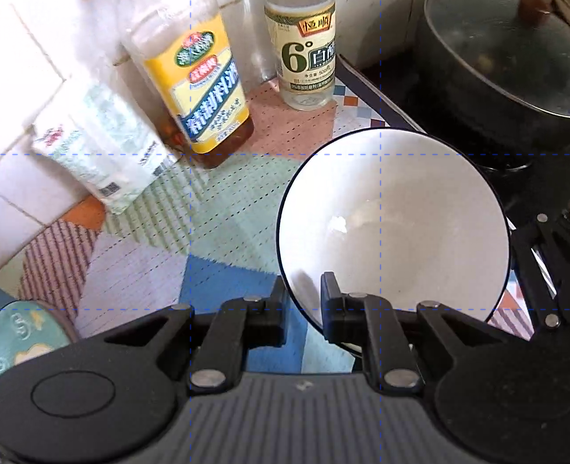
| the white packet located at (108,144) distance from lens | 0.269 m. |
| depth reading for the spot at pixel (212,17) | 0.209 m. |
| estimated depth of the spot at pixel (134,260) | 0.319 m. |
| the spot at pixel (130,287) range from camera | 0.310 m. |
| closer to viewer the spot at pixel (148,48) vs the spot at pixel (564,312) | The spot at pixel (564,312). |
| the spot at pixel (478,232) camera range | 0.148 m. |
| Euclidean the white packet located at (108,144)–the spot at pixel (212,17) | 0.148 m. |
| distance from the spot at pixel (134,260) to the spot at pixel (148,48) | 0.208 m. |
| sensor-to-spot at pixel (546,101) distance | 0.227 m. |
